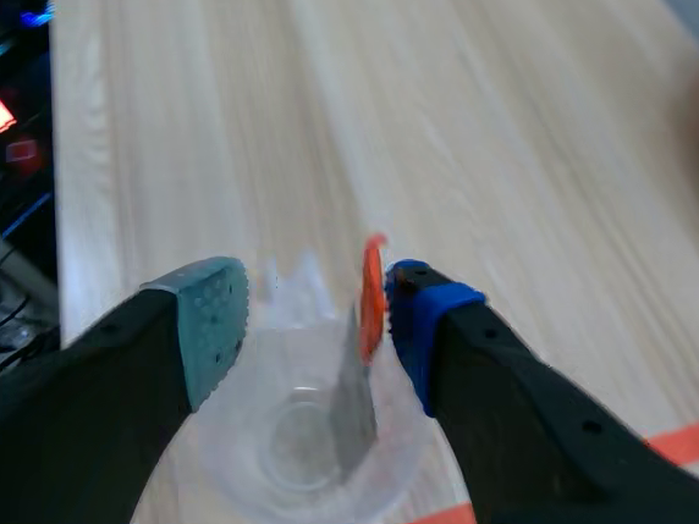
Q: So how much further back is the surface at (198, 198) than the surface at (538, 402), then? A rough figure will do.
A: 28 cm
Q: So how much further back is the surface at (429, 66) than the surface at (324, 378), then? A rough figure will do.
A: 13 cm
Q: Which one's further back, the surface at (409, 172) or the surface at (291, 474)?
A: The surface at (409, 172)
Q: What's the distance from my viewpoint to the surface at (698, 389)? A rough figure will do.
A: 31 cm
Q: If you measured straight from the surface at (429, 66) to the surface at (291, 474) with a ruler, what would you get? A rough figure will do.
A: 34 cm
